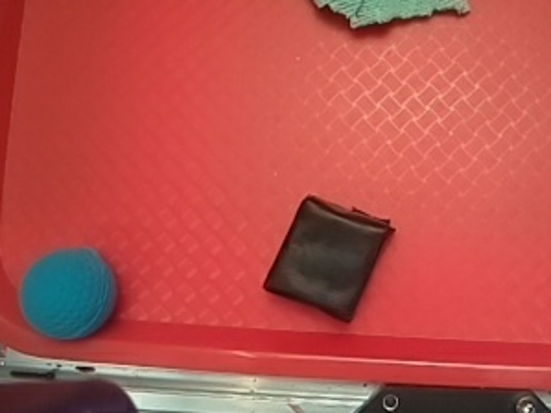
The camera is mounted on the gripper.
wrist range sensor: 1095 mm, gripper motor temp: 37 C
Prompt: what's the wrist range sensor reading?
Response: 1095 mm

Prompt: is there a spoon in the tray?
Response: No, no spoon.

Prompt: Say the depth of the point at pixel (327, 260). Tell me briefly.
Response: Close to 11.0 in.

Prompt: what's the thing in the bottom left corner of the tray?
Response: A blue textured ball.

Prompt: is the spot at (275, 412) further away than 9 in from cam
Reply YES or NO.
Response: YES

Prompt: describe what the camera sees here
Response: A red textured tray holding a blue ball, a dark wallet-like item and a piece of green fabric-like material at the top edge.

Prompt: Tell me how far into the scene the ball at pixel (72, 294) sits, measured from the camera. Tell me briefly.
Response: Approximately 11.2 in.

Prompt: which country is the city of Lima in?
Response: Lima is in Peru.

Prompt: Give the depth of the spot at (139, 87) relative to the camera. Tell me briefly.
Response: Around 12.4 in.

